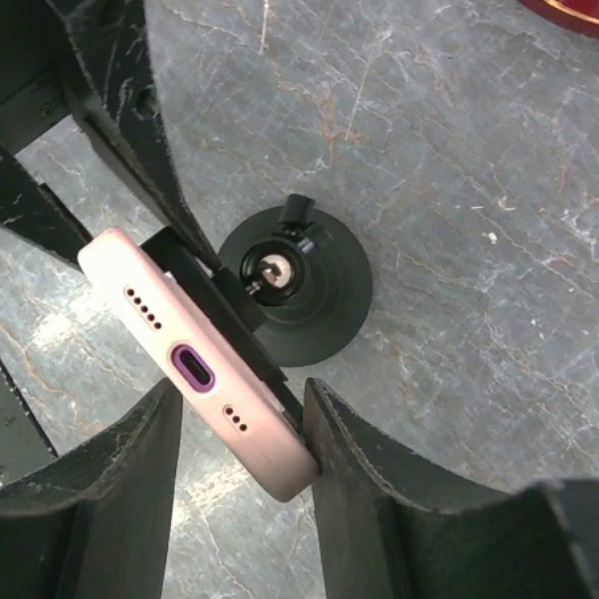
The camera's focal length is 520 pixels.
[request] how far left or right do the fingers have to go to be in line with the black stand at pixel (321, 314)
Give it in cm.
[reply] Right by 5.3 centimeters.
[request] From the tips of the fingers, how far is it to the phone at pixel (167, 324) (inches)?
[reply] 1.9 inches.
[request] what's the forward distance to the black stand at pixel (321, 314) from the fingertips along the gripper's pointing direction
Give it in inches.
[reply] 6.2 inches.
